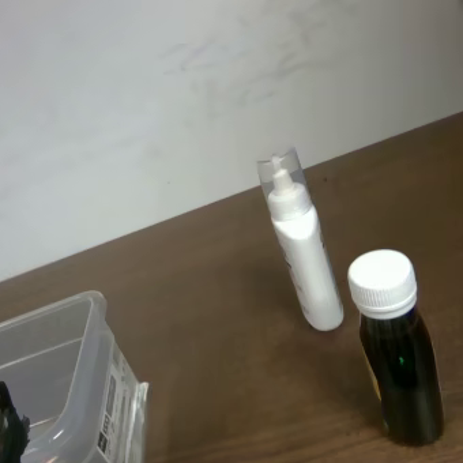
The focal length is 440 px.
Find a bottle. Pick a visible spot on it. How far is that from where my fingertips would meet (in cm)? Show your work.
Where the fingertips would meet: pixel (223, 405), depth ≈ 9.5 cm
Bottle: pixel (394, 332), depth ≈ 20.4 cm
Forward = object depth − fingertip depth = 20.4 − 9.5 = 10.9 cm
Right of the fingertips ≈ 7.9 cm
Down from the fingertips ≈ 0.7 cm
Distance = √(forward² + right² + down²) = √(10.9² + 7.9² + 0.7²) = 13.5 cm
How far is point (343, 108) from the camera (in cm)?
57.9
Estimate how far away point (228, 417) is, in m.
0.309
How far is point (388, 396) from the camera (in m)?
0.228
